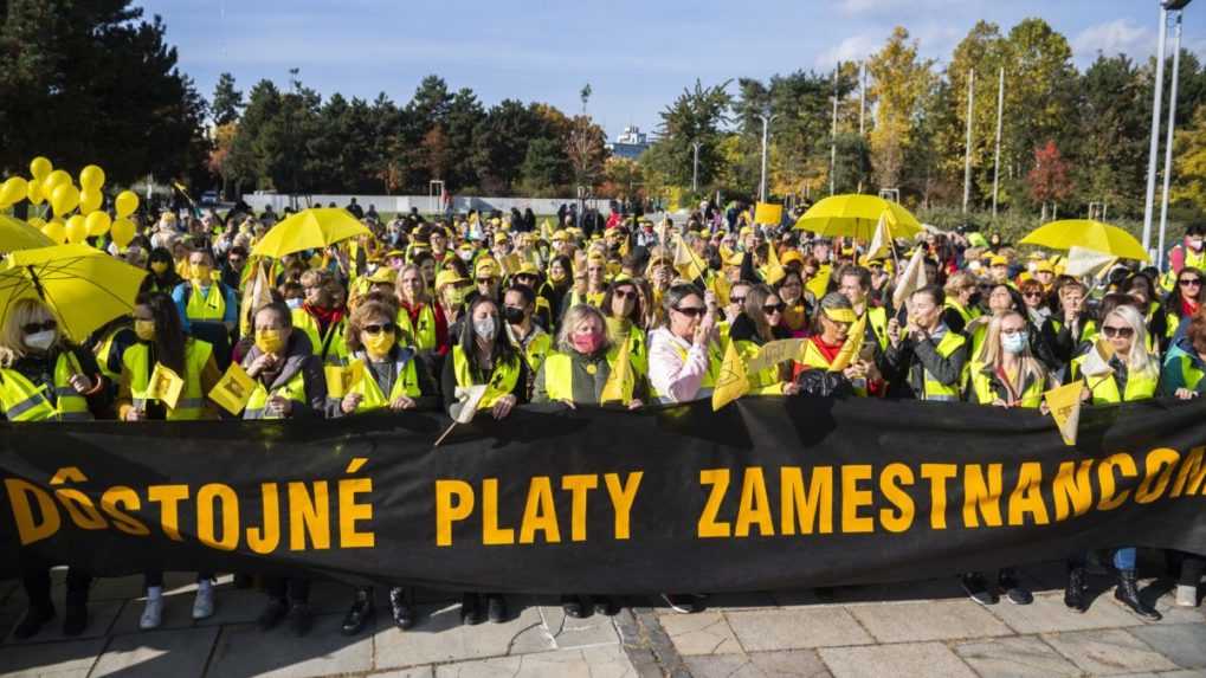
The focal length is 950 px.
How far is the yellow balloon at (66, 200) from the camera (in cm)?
1000.8
